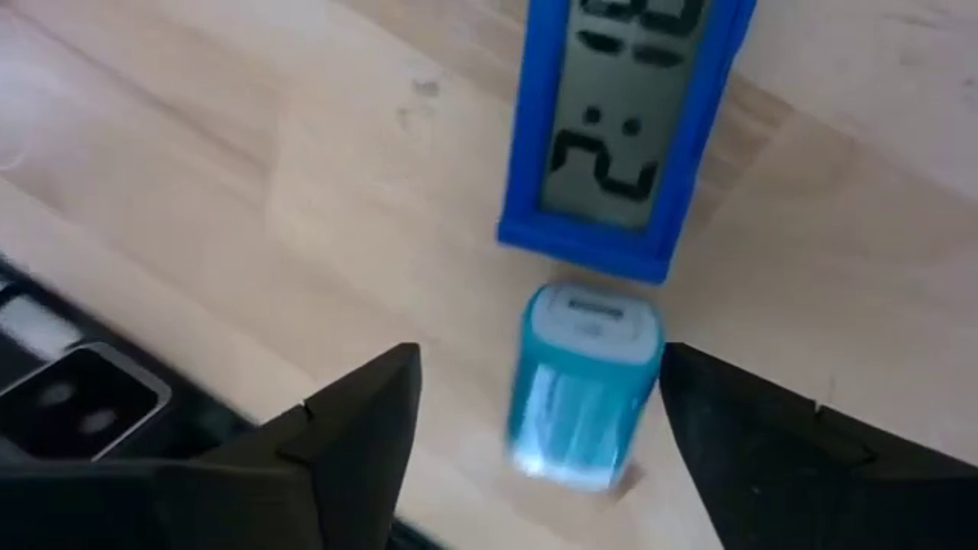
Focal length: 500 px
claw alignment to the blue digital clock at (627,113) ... 0.013m to the right, 0.052m up
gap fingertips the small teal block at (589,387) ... 0.014m
